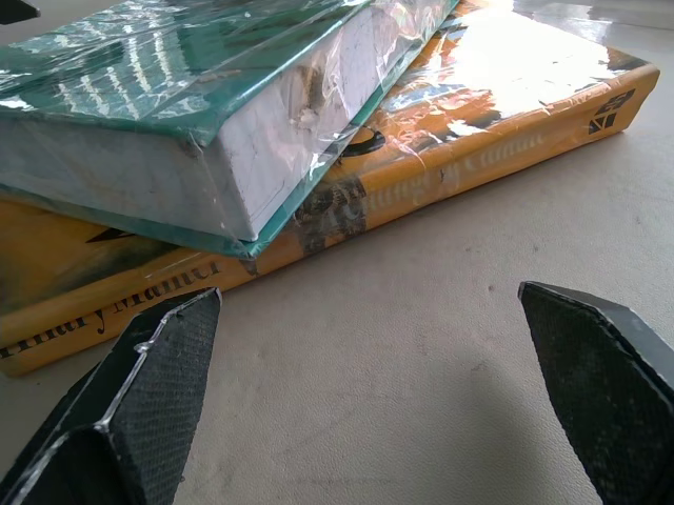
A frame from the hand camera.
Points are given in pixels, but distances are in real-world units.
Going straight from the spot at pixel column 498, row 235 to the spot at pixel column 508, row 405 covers 5.5cm.
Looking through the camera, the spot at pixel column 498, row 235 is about 13.0cm away.
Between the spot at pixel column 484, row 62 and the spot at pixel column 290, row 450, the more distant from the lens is the spot at pixel column 484, row 62.
